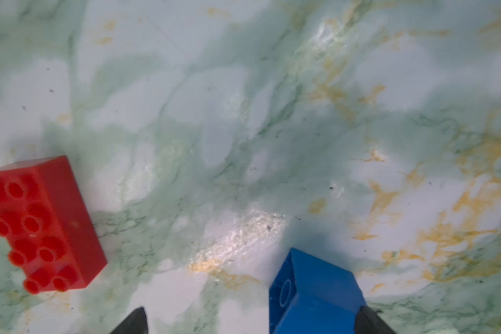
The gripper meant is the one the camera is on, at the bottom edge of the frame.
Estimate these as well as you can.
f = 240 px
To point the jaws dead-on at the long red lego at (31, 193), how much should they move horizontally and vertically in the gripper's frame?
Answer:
Left: 9.9 cm, then up: 3.3 cm
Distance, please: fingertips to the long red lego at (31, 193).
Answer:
Approximately 11.1 cm
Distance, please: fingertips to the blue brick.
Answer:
Approximately 3.3 cm
